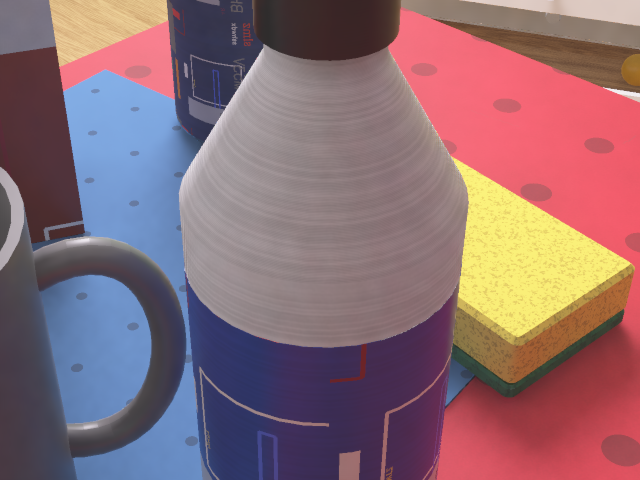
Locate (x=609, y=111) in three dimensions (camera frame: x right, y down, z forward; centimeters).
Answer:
(13.9, -6.2, 52.1)

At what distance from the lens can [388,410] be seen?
25.0 centimetres

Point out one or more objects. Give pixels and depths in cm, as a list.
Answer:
- mug (30, 358): 26.5 cm

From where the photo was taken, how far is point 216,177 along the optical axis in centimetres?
23.0

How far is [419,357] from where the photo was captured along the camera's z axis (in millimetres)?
246

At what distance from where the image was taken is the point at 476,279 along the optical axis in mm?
376

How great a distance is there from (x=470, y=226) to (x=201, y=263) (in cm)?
18.3

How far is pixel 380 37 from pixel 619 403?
205 millimetres

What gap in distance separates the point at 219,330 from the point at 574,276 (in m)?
0.175

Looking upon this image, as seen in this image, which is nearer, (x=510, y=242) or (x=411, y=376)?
(x=411, y=376)

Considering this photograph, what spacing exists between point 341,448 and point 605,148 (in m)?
0.287

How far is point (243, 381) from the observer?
24.6 cm

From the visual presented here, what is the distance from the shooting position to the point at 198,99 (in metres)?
0.472

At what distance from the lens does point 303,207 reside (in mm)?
220

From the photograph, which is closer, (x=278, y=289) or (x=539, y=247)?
(x=278, y=289)

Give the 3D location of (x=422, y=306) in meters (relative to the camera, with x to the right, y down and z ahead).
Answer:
(0.022, 0.015, 0.236)

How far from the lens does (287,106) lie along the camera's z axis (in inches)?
8.58

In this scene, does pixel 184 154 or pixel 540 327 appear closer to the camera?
pixel 540 327
